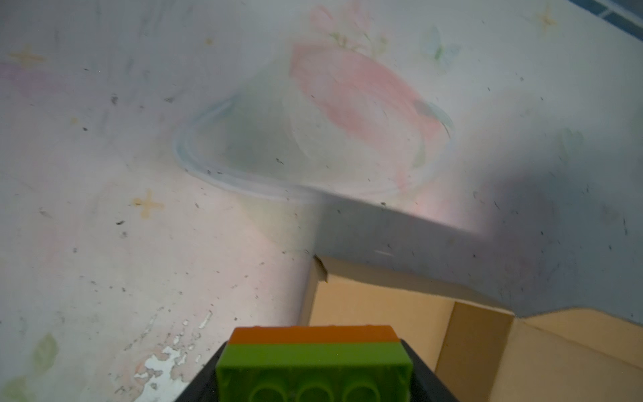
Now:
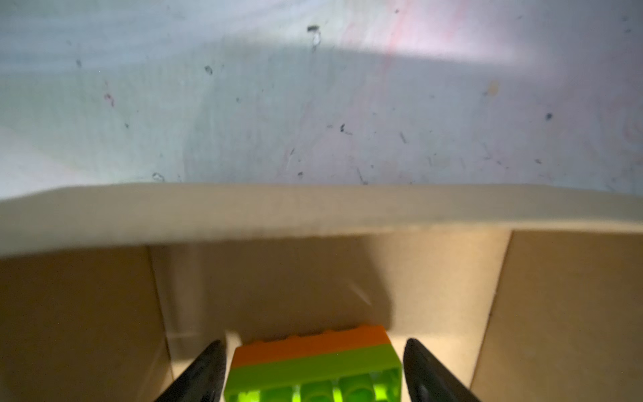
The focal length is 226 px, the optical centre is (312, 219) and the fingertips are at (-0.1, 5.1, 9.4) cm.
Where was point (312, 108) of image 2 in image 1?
[377, 234]
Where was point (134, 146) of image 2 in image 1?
[300, 236]
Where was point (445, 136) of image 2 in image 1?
[431, 257]
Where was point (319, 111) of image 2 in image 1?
[380, 236]
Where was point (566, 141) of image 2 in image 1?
[481, 268]
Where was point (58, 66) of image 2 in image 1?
[279, 198]
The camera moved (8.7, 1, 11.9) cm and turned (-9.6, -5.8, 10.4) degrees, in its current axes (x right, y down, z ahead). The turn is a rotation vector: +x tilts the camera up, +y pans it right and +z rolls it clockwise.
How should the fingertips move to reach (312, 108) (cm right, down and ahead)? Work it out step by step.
Same point in image 1: (377, 234)
Lens distortion: small
Corrected for the turn = (377, 234) rotated by (9.6, 5.8, -10.4) degrees = (401, 181)
Shift in x = 401 − 312 = 89 px
Pixels from centre = 401 − 312 = 89 px
Depth = (focal length × move right − pixels from centre × move ahead) ÷ shift = (226 × 8.7 − 89 × 11.9) ÷ 89 = (1966.2 − 1059.1) ÷ 89 = 907.1 ÷ 89 = 10.2 cm
Right of the camera ≈ 0.0 cm
Down from the camera ≈ -4.7 cm
From the fingertips = (right, down, depth) − fingertips = (0.0, -4.7, 10.2) − (-0.1, 5.1, 9.4) = (0.1, -9.8, 0.8) cm
Between the fingers? no
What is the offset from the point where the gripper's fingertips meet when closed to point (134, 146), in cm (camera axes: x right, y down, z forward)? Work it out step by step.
Same point in image 1: (300, 236)
Lens distortion: small
Corrected for the turn = (300, 236) rotated by (9.6, 5.8, -10.4) degrees = (323, 198)
Shift in x = 323 − 134 = 189 px
Pixels from centre = 323 − 312 = 11 px
Depth = (focal length × move right − pixels from centre × move ahead) ÷ shift = (226 × 8.7 − 11 × 11.9) ÷ 189 = (1966.2 − 130.9) ÷ 189 = 1835.3 ÷ 189 = 9.7 cm
Right of the camera = (x − centre x) × depth ÷ focal length = (134 − 312) × 9.7 ÷ 226 = -7.6 cm
Down from the camera = (y − centre y) × depth ÷ focal length = (146 − 219) × 9.7 ÷ 226 = -3.1 cm
From the fingertips = (right, down, depth) − fingertips = (-7.6, -3.1, 9.7) − (-0.1, 5.1, 9.4) = (-7.5, -8.2, 0.3) cm
Between the fingers? no
